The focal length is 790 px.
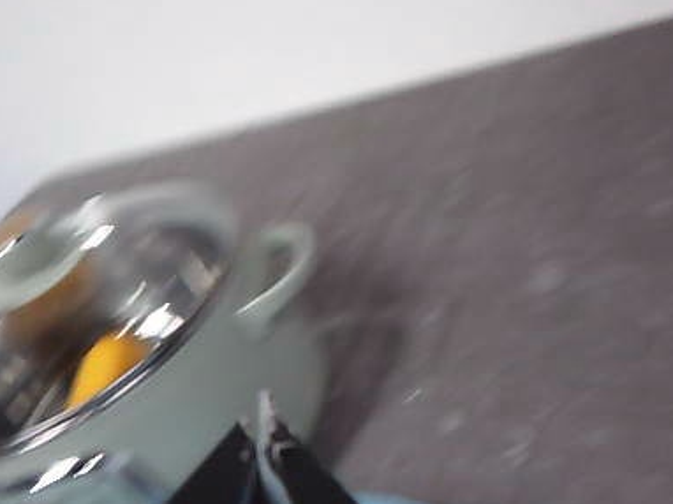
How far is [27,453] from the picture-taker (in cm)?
36.7

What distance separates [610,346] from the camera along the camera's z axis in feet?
1.504

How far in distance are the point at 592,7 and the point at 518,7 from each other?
0.063 m

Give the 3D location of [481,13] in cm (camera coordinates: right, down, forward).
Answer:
(13.4, -22.2, 77.1)

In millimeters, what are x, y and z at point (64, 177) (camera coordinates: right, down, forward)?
(-378, -105, 1081)

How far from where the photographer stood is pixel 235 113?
3.071ft

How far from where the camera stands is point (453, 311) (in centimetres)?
53.5

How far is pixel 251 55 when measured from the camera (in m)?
0.877

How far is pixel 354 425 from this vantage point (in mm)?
487

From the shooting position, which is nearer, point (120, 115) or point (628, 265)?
point (628, 265)

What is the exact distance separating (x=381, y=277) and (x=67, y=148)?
0.607 meters

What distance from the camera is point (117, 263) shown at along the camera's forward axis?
552 millimetres

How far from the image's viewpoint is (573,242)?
54.2 centimetres

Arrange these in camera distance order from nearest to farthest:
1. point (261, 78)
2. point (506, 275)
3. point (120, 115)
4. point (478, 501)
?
point (478, 501), point (506, 275), point (261, 78), point (120, 115)

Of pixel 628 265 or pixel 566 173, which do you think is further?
pixel 566 173

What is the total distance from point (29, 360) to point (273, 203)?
0.978 feet

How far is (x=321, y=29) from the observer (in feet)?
2.724

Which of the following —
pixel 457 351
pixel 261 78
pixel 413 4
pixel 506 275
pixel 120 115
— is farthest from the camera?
pixel 120 115

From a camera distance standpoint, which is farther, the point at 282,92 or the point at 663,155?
the point at 282,92

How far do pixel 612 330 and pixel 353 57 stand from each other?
47.2 cm

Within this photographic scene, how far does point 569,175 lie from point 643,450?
0.255 m

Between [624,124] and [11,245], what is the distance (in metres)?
0.449

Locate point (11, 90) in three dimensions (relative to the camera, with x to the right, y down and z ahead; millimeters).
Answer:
(-415, -207, 994)
